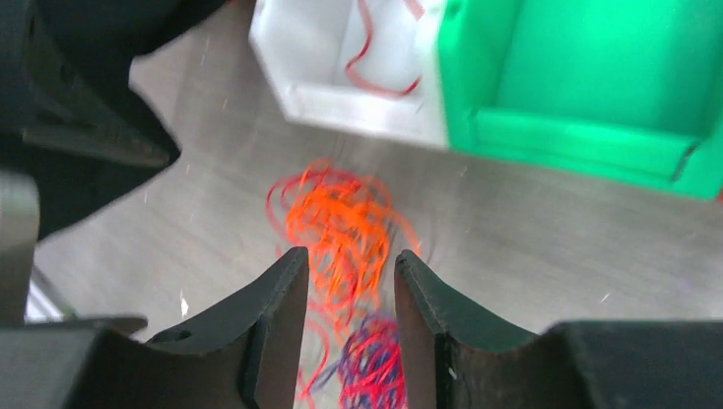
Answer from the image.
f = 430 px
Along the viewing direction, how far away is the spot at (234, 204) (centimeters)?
Looks like 36.4 centimeters.
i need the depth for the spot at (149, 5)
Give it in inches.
Around 10.4 inches.
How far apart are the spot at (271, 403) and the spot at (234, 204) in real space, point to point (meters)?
Around 0.298 meters, point to point.
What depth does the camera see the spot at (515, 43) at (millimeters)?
Roughly 249 millimeters from the viewpoint.
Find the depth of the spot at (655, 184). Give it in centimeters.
It's roughly 18.8 centimeters from the lens.
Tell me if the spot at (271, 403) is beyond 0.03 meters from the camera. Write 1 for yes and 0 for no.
1
